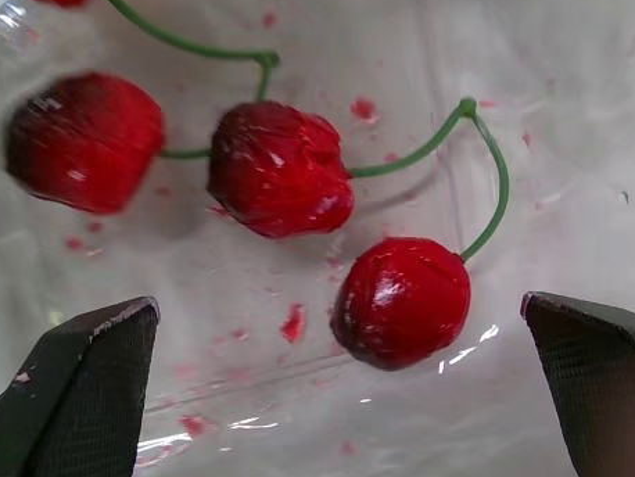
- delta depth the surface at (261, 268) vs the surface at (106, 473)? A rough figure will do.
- approximately 54 mm
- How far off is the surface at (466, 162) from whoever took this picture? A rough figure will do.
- approximately 127 mm
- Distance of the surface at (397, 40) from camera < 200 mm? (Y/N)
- Y
